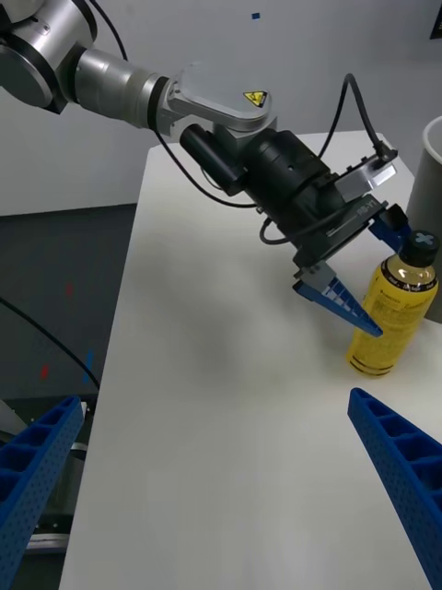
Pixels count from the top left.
**Question:** Roughly how far is the spot at pixel column 364, row 542 from the spot at pixel column 284, row 408 in the actual scene? Roughly is fine.
**Answer:** They're about 15 cm apart.

**Question:** Roughly how far is the spot at pixel column 108, row 477 from the spot at pixel column 61, row 184 in the actual scene? Roughly is fine.
**Answer:** They're about 170 cm apart.

**Question:** Roughly how far is the spot at pixel column 337, row 300 from the spot at pixel column 253, row 529 in the actual scene? Roughly is fine.
**Answer:** They're about 24 cm apart.

**Question:** How far does the camera sit from the spot at pixel column 253, row 529? Roughly is fine.
**Answer:** 34 cm.

**Question:** Tell me the distance from the camera to the spot at pixel column 337, row 300. Roughly is fine.
**Answer:** About 36 cm from the camera.

**Question:** Looking at this photo, is the spot at pixel column 284, row 408 or the spot at pixel column 108, row 477 farther from where the picture was taken?
**Answer:** Probably the spot at pixel column 284, row 408.

**Question:** Compute the depth of the spot at pixel column 78, row 323 in camera coordinates. Roughly is fine.
**Answer:** Looks like 145 cm.

**Question:** The spot at pixel column 61, row 184 is how far from the camera? Roughly is fine.
**Answer:** Roughly 175 cm from the viewpoint.

